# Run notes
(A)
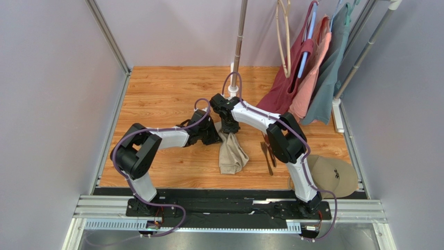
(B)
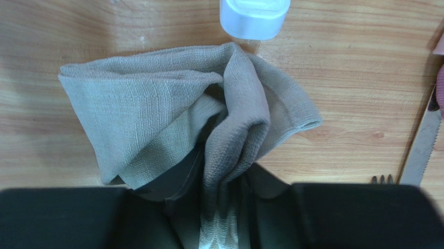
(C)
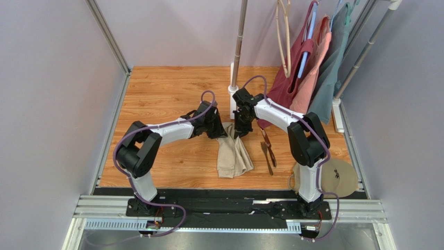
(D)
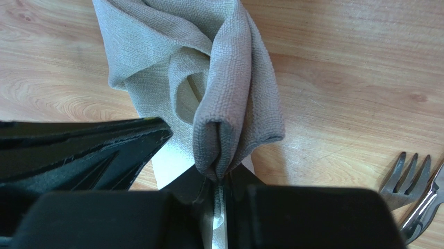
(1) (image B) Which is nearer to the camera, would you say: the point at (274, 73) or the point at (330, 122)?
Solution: the point at (274, 73)
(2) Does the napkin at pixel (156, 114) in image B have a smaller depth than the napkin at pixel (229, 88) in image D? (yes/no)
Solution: no
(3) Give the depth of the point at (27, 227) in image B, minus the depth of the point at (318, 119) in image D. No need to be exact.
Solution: -0.12 m
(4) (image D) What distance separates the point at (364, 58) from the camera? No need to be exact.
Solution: approx. 0.12 m
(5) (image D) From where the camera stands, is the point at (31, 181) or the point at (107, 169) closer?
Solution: the point at (31, 181)
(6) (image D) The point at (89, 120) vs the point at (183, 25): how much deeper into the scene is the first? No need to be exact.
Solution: approx. 0.13 m
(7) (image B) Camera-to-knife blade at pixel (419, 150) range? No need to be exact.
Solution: approx. 0.17 m
